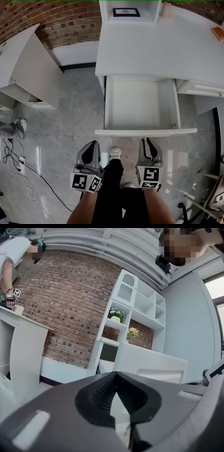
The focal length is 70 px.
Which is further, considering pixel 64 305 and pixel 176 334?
pixel 176 334

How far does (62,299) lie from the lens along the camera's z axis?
84.3 centimetres

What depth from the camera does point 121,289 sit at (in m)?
0.780

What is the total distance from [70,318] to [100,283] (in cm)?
79.1

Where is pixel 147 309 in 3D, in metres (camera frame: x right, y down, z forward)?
(0.634, -0.540, 1.107)

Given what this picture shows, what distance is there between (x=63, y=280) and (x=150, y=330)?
183.4cm

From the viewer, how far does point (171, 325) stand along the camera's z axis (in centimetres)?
118.1

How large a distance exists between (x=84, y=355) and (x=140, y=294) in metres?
1.187

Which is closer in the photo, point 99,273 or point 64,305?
point 64,305

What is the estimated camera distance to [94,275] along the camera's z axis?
0.994 m

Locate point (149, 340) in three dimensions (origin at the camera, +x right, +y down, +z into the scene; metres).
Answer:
(0.751, 0.008, 1.298)

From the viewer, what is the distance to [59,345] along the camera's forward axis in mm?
834

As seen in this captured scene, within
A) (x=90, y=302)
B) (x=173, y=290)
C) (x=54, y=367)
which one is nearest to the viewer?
(x=54, y=367)

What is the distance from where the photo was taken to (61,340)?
0.842 metres

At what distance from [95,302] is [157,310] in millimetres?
1077

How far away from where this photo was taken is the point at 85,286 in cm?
94.5

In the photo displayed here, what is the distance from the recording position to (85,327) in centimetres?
94.6

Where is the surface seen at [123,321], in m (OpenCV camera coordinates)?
(0.159, -0.249, 0.917)

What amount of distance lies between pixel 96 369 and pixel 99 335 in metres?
0.395

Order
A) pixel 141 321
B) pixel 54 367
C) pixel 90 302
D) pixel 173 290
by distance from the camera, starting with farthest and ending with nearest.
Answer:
1. pixel 173 290
2. pixel 141 321
3. pixel 90 302
4. pixel 54 367

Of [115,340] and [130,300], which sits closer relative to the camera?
[130,300]

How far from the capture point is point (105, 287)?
3.457ft

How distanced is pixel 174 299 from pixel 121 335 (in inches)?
64.37
